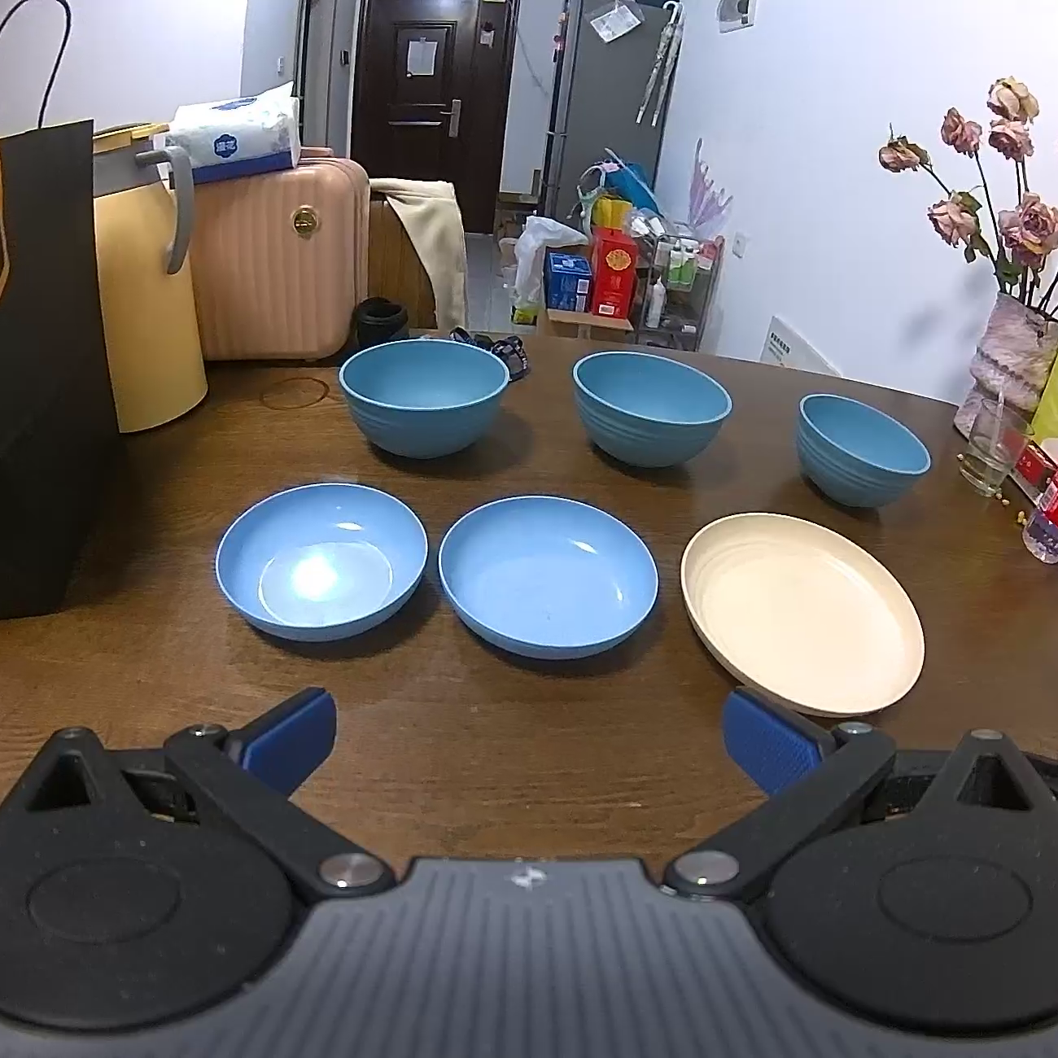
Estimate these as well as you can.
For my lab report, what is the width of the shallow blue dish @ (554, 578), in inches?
5.6 in
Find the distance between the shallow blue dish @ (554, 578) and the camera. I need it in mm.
424 mm
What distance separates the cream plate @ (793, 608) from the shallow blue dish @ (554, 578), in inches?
7.1 in
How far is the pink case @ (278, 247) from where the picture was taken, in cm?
55.6 cm
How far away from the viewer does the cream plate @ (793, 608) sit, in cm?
42.3 cm
